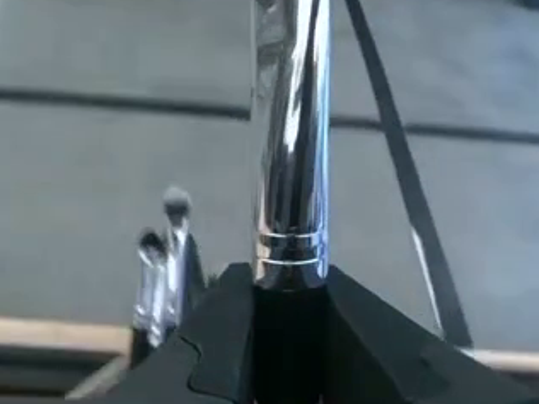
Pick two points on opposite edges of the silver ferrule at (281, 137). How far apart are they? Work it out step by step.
Physical span ≈ 1.1 cm
Edge pixels: (256, 137), (326, 137)
Span in pixels = 326 − 256 = 70 px
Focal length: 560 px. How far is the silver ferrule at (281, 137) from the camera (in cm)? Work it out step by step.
Depth = focal length × physical span / span in pixels = 560 × 1.1 / 70 = 8.8 cm
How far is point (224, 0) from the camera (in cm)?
246.8
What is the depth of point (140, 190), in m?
1.583
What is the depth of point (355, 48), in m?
2.279
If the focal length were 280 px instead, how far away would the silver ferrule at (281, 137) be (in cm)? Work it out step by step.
Depth = focal length × physical span / span in pixels = 280 × 1.1 / 70 = 4.4 cm
